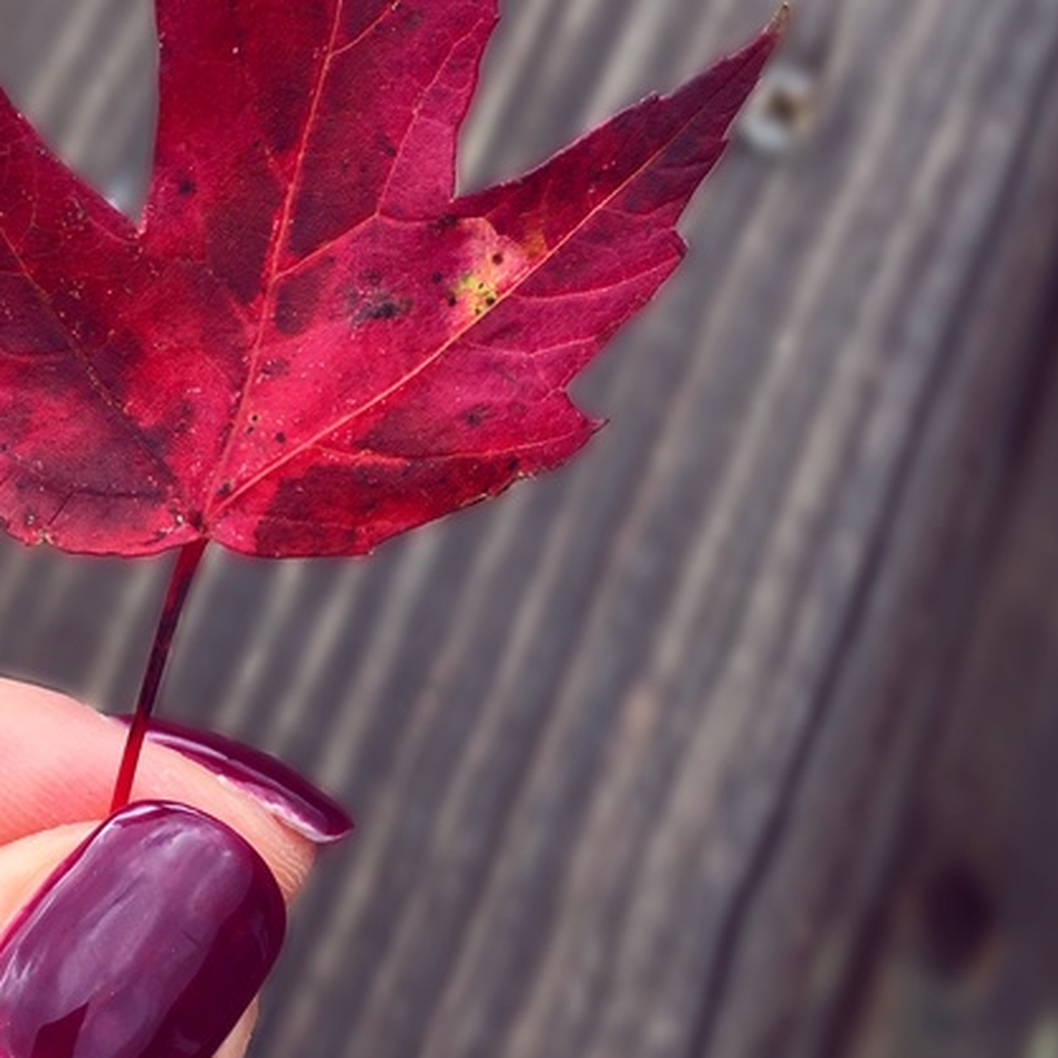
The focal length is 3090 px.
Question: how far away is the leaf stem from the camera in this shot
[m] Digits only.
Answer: 0.158

